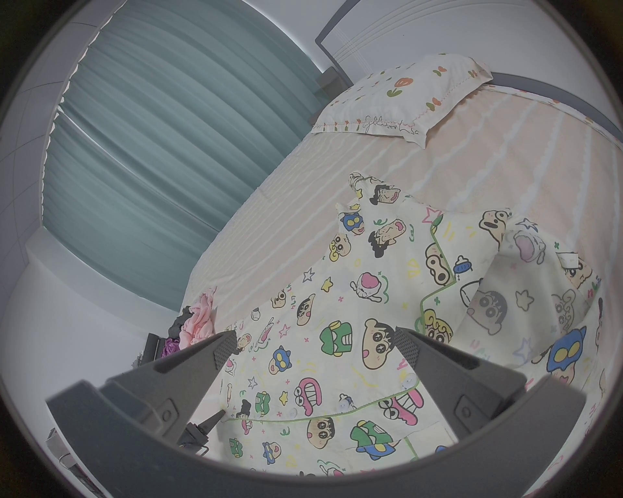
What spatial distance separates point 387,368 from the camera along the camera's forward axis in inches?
5.74

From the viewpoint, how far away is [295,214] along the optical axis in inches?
18.79

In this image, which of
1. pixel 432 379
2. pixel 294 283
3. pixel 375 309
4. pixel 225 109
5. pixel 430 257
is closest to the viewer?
pixel 432 379

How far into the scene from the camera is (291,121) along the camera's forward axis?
45.05 inches

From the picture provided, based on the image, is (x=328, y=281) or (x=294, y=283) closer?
(x=328, y=281)

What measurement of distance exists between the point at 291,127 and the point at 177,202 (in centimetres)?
118.8

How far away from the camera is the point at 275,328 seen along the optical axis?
0.289 meters

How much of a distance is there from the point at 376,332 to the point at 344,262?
0.377 ft

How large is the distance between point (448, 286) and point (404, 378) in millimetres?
103

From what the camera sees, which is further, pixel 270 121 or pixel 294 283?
pixel 270 121

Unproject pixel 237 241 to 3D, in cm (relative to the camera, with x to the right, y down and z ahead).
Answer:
(-35.2, -3.5, 75.6)

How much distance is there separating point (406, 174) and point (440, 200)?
0.096m

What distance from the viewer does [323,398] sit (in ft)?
0.557

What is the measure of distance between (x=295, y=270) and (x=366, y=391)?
0.247 meters

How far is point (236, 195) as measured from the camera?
1363 millimetres

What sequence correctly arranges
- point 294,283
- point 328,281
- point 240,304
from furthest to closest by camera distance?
point 240,304, point 294,283, point 328,281

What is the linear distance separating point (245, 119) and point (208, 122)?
0.958 feet

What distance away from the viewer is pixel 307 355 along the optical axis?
0.219m

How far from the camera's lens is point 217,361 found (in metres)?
0.068

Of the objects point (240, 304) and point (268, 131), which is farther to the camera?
point (268, 131)

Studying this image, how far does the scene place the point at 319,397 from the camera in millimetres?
173

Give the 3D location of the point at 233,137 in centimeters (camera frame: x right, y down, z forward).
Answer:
(-60.5, -87.0, 108.6)

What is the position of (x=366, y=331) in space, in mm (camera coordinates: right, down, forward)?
(66, 98, 184)
